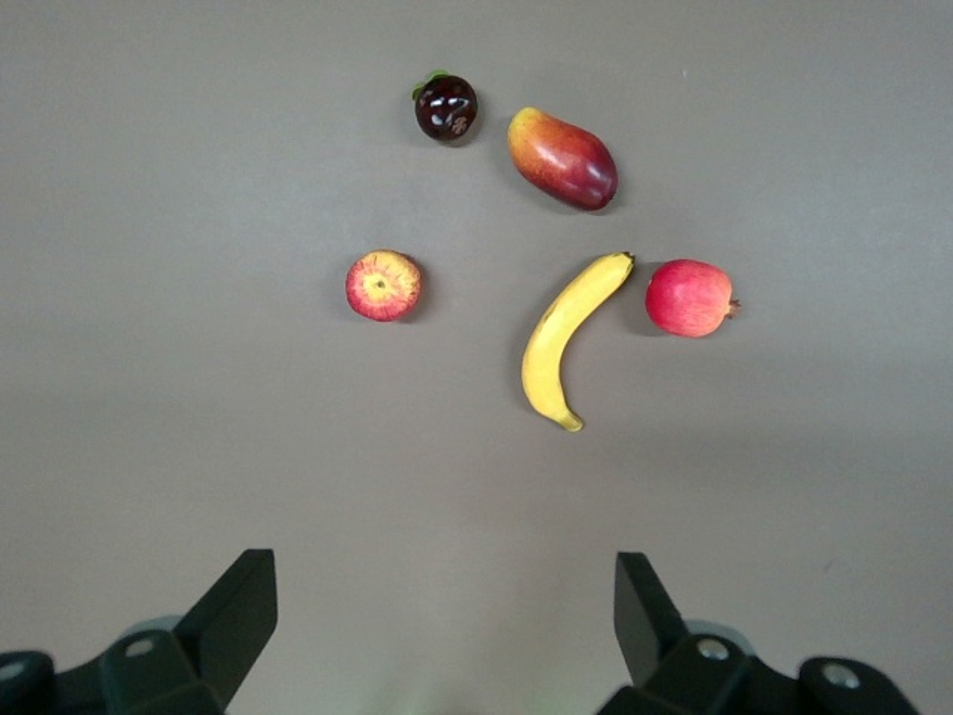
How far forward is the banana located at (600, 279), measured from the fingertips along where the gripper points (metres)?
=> 0.412
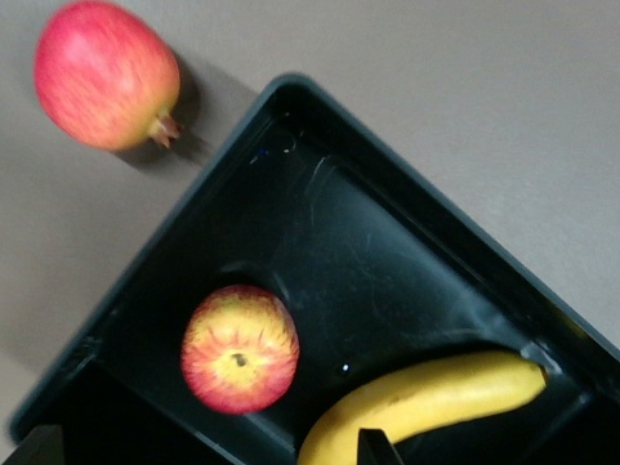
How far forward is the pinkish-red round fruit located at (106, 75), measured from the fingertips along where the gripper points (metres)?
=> 0.096
